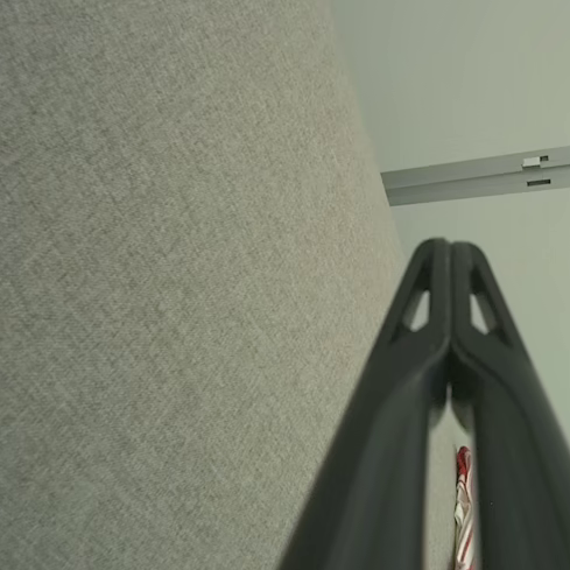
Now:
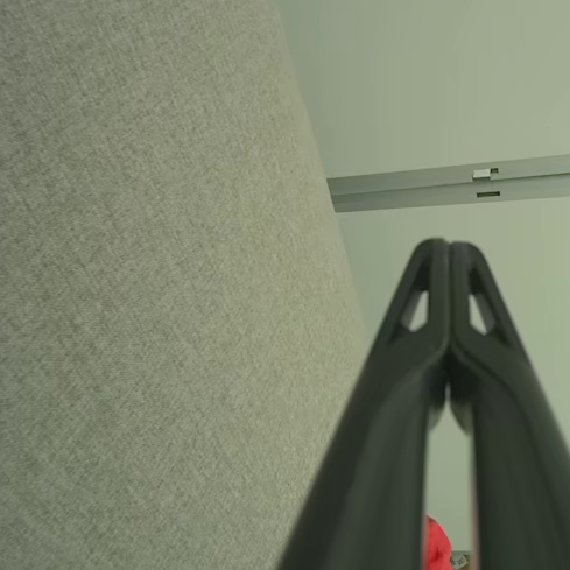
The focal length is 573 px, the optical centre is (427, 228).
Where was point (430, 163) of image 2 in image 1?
[479, 154]
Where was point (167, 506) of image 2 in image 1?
[246, 487]
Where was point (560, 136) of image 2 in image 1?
out of view
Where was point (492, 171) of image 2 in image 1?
[542, 159]
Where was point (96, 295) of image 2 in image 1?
[176, 283]
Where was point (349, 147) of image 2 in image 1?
[397, 141]
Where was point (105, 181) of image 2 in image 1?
[180, 174]
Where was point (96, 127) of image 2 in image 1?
[170, 123]
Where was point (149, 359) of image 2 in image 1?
[226, 345]
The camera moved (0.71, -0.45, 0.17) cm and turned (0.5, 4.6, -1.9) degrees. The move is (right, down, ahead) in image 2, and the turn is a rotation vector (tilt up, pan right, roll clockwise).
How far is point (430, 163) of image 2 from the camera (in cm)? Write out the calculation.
In image 1: (479, 154)
Lens distortion: small
Without the rotation = (479, 154) rotated by (-0.5, -4.6, 1.9) degrees = (435, 160)
Parallax in x = 435 - 430 = 5 px, too small to triangulate
Depth by eye ≈ 78.2 cm
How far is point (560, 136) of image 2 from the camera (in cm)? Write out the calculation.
In image 1: out of view, so can't triangulate
Depth by eye ≈ 74.5 cm
